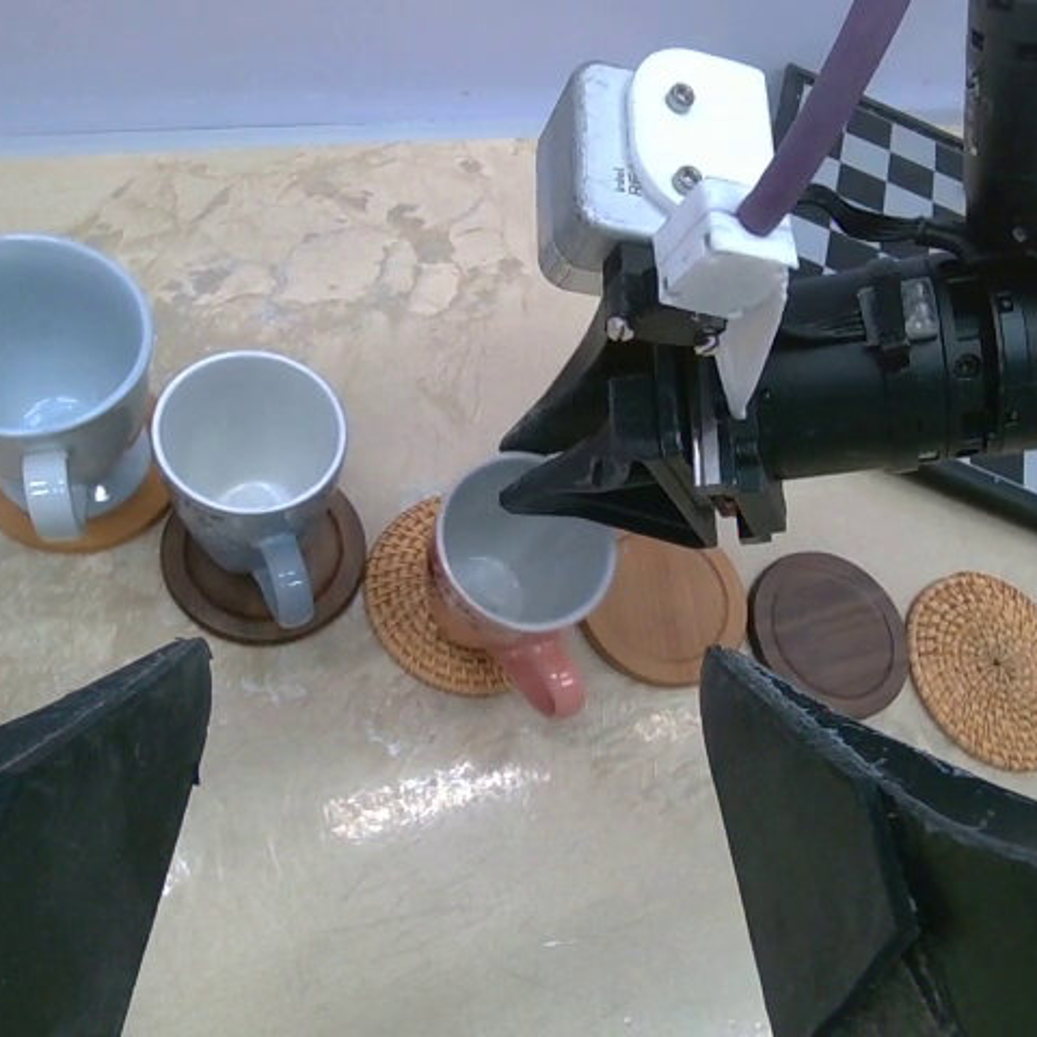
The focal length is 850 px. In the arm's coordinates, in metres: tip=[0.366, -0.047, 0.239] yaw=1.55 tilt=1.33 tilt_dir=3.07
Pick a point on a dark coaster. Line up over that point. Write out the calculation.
Dark coaster: pixel (828, 631)
Going straight down, the gripper lands at: (366, 837)
Gap right in the picture ≈ 0.227 m
Gap up in the picture ≈ 0.104 m
Picture right, in the arm's axes = (cos(yaw), sin(yaw)) = (cos(1.55), sin(1.55)) = (0.021, 1.000)
Picture up, in the arm's axes = (-sin(yaw), cos(yaw)) = (-1.000, 0.021)
Move = gap right × picture right + gap up × picture up = 0.227 × (0.021, 1.000) + 0.104 × (-1.000, 0.021) = (-0.099, 0.229) m
New position = tip + move = (0.366, -0.047) + (-0.099, 0.229) = (0.267, 0.182) m
Distance to move = √((-0.099)² + 0.229²) = 0.249 m
Lined up to begin with (within 0.02 m)? 0.249 ≥ 0.02, so no
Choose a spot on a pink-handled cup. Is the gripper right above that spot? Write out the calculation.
Pink-handled cup: pixel (517, 577)
Going straight down, the gripper lands at: (366, 837)
Gap right in the picture ≈ 0.051 m
Gap up in the picture ≈ 0.094 m
Picture right, in the arm's axes = (cos(yaw), sin(yaw)) = (cos(1.55), sin(1.55)) = (0.021, 1.000)
Picture up, in the arm's axes = (-sin(yaw), cos(yaw)) = (-1.000, 0.021)
Move = gap right × picture right + gap up × picture up = 0.051 × (0.021, 1.000) + 0.094 × (-1.000, 0.021) = (-0.093, 0.053) m
New position = tip + move = (0.366, -0.047) + (-0.093, 0.053) = (0.273, 0.006) m
Distance to move = √((-0.093)² + 0.053²) = 0.107 m
Lined up (within 0.02 m)? 0.107 ≥ 0.02, so no
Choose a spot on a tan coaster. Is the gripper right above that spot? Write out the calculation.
Tan coaster: pixel (407, 631)
Going straight down, the gripper lands at: (366, 837)
Gap right in the picture ≈ 0.012 m
Gap up in the picture ≈ 0.087 m
Picture right, in the arm's axes = (cos(yaw), sin(yaw)) = (cos(1.55), sin(1.55)) = (0.021, 1.000)
Picture up, in the arm's axes = (-sin(yaw), cos(yaw)) = (-1.000, 0.021)
Move = gap right × picture right + gap up × picture up = 0.012 × (0.021, 1.000) + 0.087 × (-1.000, 0.021) = (-0.087, 0.014) m
New position = tip + move = (0.366, -0.047) + (-0.087, 0.014) = (0.279, -0.033) m
Distance to move = √((-0.087)² + 0.014²) = 0.088 m
Lined up (within 0.02 m)? 0.088 ≥ 0.02, so no
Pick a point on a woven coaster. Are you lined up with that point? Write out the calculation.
Woven coaster: pixel (997, 675)
Going straight down, the gripper lands at: (366, 837)
Gap right in the picture ≈ 0.324 m
Gap up in the picture ≈ 0.087 m
Picture right, in the arm's axes = (cos(yaw), sin(yaw)) = (cos(1.55), sin(1.55)) = (0.021, 1.000)
Picture up, in the arm's axes = (-sin(yaw), cos(yaw)) = (-1.000, 0.021)
Move = gap right × picture right + gap up × picture up = 0.324 × (0.021, 1.000) + 0.087 × (-1.000, 0.021) = (-0.080, 0.326) m
New position = tip + move = (0.366, -0.047) + (-0.080, 0.326) = (0.286, 0.279) m
Distance to move = √((-0.080)² + 0.326²) = 0.336 m
Lined up (within 0.02 m)? 0.336 ≥ 0.02, so no
